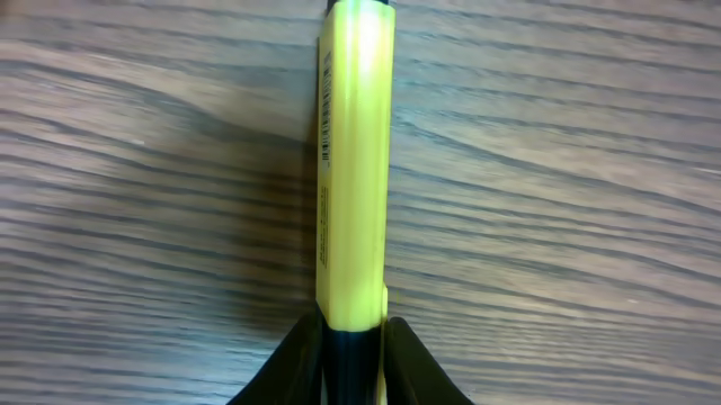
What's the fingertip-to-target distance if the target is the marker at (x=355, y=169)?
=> Close to 45 millimetres.
